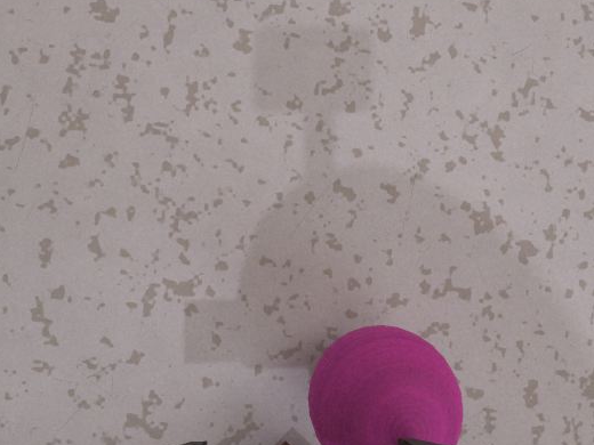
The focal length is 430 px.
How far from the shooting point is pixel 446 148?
0.24 m

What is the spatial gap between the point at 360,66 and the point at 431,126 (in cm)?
5.0

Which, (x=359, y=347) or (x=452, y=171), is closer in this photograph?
(x=359, y=347)

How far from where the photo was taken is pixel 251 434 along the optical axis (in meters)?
0.22

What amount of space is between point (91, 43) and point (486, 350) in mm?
261

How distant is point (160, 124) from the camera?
221mm

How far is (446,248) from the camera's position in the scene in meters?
0.23

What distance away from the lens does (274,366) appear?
0.22 m

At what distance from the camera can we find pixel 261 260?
0.22 meters

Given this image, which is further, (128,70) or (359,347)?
(128,70)

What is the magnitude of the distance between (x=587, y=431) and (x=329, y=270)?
0.17 m

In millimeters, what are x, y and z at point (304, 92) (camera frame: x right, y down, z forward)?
(4, -68, 230)

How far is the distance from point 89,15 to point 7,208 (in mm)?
106

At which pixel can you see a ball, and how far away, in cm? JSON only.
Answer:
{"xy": [383, 396], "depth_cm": 16.1}

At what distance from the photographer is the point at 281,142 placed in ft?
0.74

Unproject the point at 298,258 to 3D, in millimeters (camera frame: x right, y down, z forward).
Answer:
(1, 19, 224)

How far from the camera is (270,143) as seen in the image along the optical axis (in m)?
0.23
